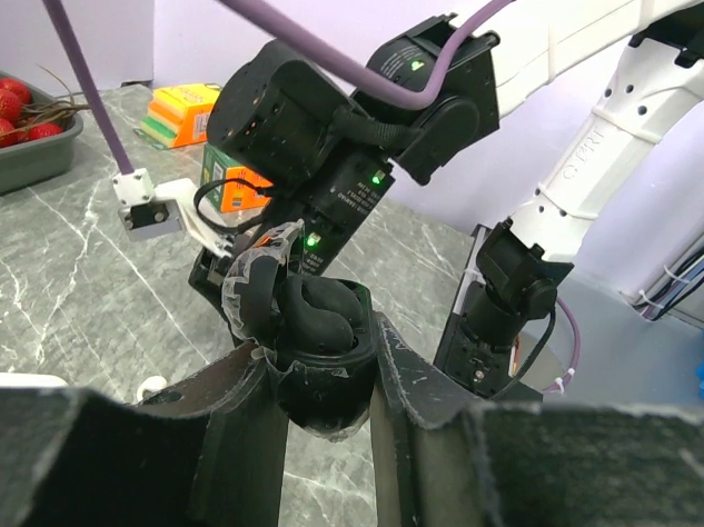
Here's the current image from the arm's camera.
What distance is the glossy black earbud at 318,315 from the camera at?

Close to 10 centimeters.

Of the spot at 628,192 and the spot at 295,385, which lies nearer to the camera?

That would be the spot at 295,385.

Which sits in front relative to the camera, the black charging case at 321,356 or the spot at 538,23?

The black charging case at 321,356, I think.

